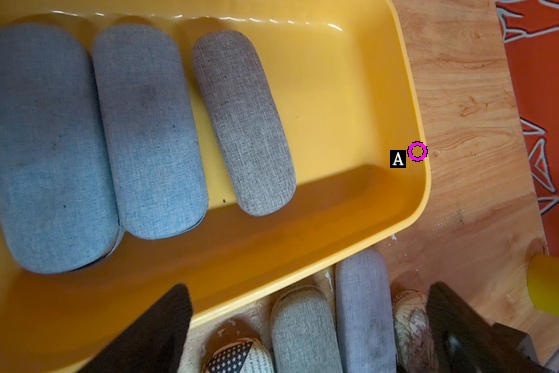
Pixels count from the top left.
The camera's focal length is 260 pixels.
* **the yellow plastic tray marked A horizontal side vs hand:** right
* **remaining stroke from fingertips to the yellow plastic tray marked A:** 7.3 in
